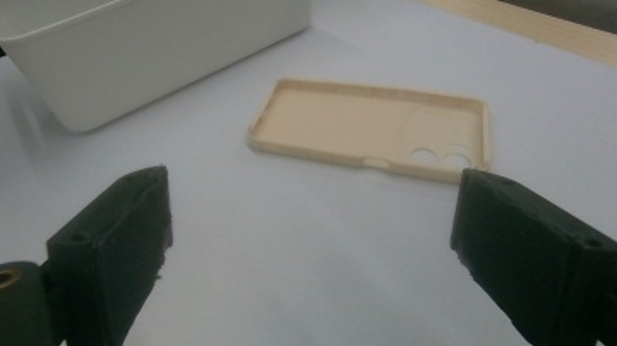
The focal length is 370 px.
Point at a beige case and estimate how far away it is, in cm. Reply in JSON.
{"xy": [401, 131], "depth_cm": 27.7}
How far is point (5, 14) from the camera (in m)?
0.311
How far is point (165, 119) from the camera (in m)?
0.321
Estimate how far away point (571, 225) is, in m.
0.068
